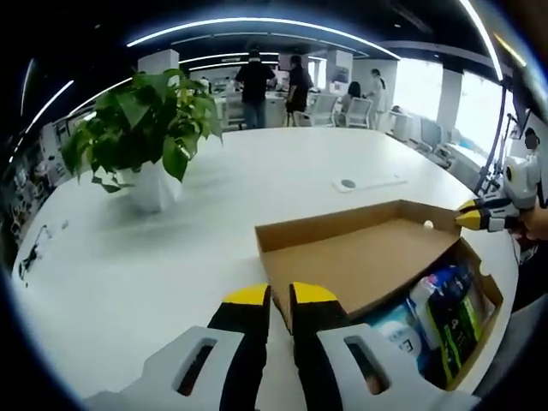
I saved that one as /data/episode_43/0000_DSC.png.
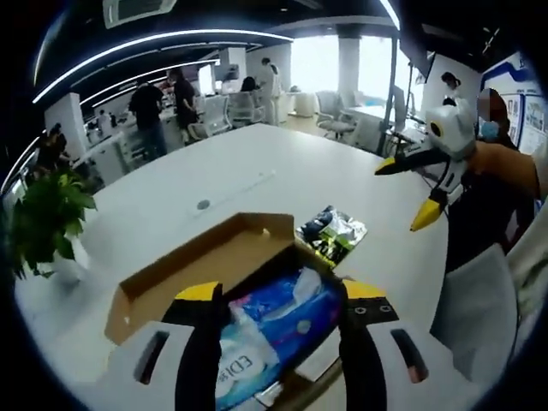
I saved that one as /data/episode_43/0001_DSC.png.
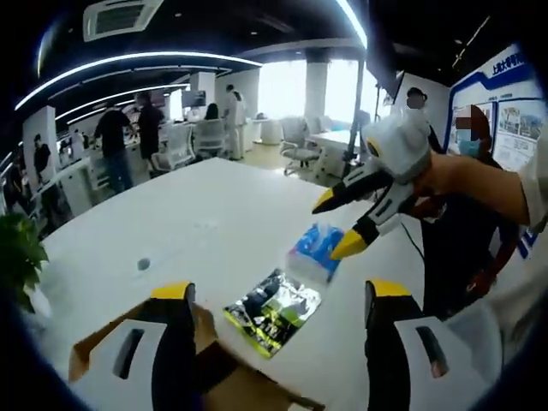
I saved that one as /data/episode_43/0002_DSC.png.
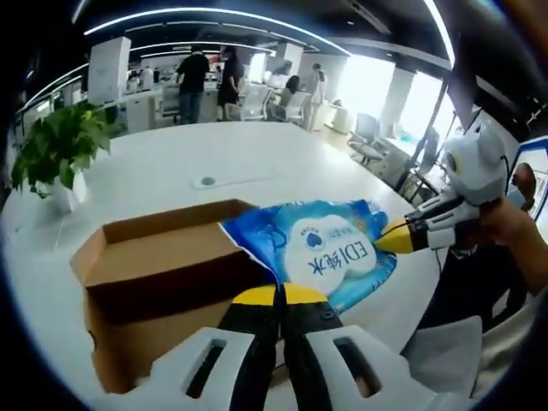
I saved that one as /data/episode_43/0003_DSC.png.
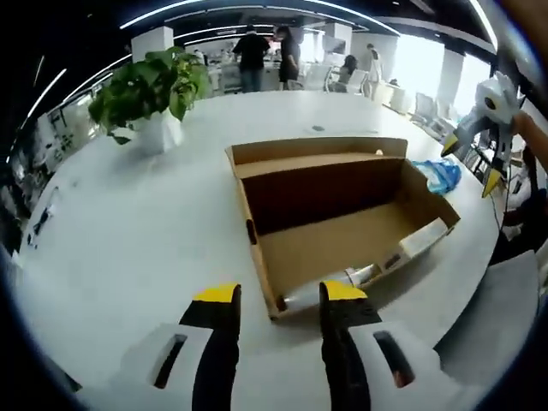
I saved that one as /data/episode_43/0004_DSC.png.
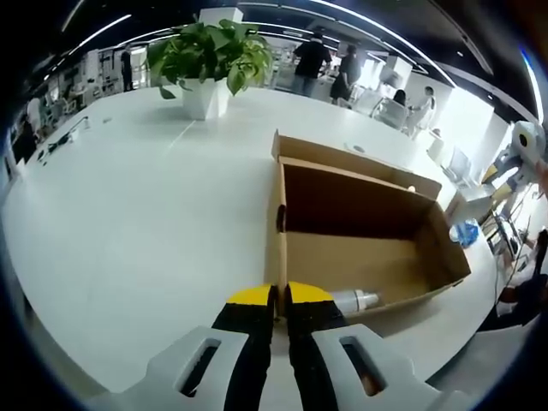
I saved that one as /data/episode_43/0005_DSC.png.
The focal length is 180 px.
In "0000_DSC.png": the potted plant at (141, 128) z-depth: 21 centimeters.
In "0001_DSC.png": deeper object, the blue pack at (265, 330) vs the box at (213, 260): The box.
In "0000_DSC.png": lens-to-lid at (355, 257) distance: 21 centimeters.
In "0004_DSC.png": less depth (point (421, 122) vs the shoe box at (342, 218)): The shoe box at (342, 218).
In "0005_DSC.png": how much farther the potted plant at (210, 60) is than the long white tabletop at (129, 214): 9 centimeters.
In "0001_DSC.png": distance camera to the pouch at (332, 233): 38 centimeters.
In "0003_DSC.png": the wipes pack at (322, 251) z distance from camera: 15 centimeters.
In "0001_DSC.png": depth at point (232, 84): 296 centimeters.
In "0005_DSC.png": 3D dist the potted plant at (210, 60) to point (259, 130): 23 centimeters.
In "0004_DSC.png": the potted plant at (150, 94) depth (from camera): 27 centimeters.
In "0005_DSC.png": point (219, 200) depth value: 26 centimeters.
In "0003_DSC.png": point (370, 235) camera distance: 19 centimeters.
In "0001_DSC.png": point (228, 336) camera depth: 19 centimeters.
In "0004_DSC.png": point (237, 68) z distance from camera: 222 centimeters.
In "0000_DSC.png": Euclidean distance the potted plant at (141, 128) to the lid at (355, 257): 37 centimeters.
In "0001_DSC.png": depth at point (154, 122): 190 centimeters.
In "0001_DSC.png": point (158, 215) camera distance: 43 centimeters.
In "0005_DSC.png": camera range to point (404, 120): 224 centimeters.
